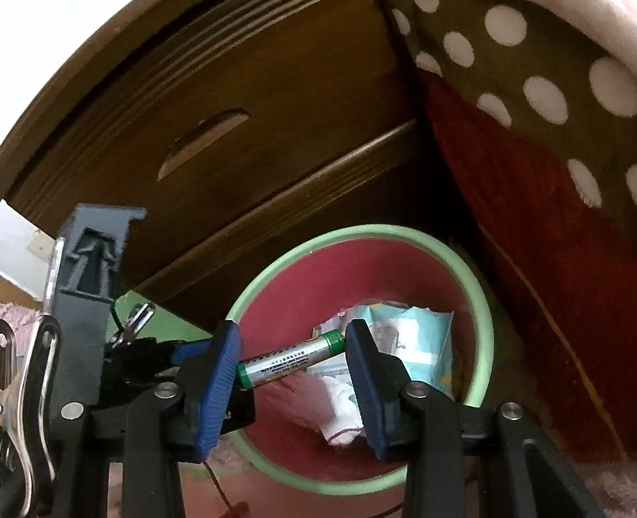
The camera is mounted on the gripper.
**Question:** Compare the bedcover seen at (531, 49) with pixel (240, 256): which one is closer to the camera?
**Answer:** bedcover seen at (531, 49)

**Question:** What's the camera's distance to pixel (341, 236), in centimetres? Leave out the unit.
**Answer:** 32.1

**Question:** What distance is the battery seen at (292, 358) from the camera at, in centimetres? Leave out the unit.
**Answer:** 11.5

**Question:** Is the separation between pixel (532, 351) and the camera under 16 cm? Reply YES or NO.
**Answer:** NO.

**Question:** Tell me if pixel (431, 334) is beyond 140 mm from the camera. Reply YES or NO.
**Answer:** YES.

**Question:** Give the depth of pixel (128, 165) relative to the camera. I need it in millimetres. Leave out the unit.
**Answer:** 235

